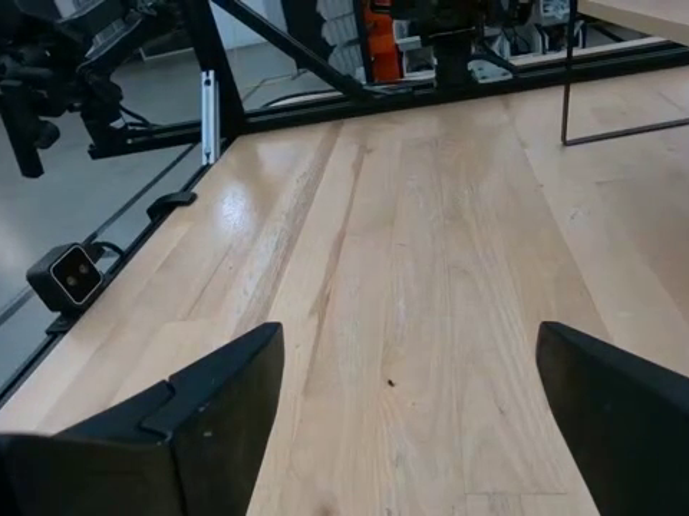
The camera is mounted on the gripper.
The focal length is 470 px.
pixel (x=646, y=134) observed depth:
0.488 m.
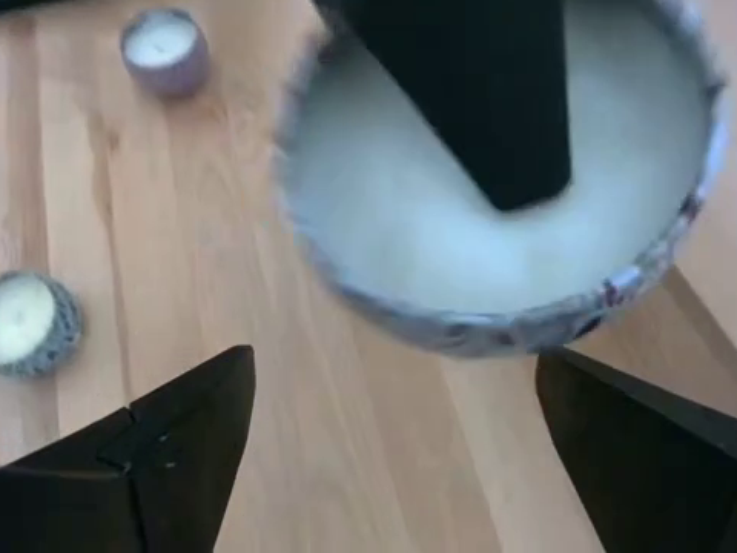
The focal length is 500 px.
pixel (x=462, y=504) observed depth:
0.280 m.
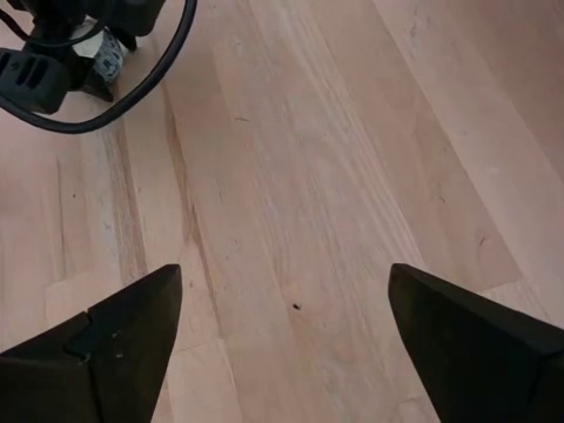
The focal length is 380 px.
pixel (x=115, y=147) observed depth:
0.324 m.
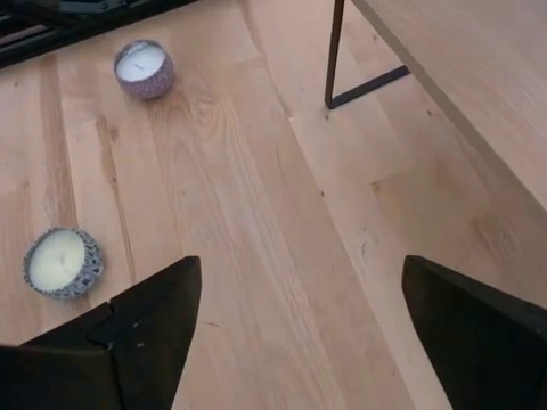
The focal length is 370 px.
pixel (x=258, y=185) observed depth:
0.361 m.
